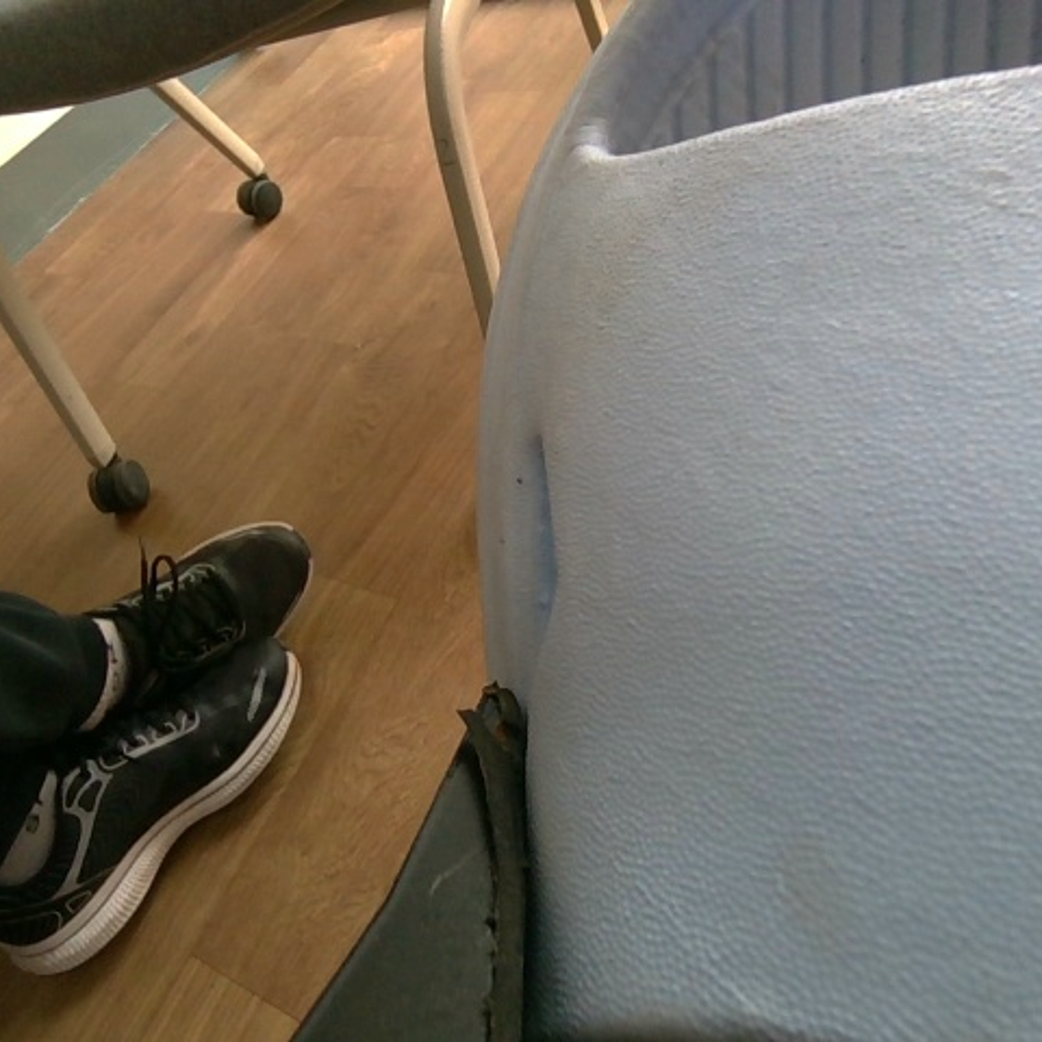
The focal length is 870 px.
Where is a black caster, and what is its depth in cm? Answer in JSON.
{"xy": [118, 489], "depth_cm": 81.9}
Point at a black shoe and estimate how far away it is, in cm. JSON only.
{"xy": [166, 765], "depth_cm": 57.4}
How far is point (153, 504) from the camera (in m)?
0.859
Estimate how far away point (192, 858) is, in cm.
62.3
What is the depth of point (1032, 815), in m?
0.055
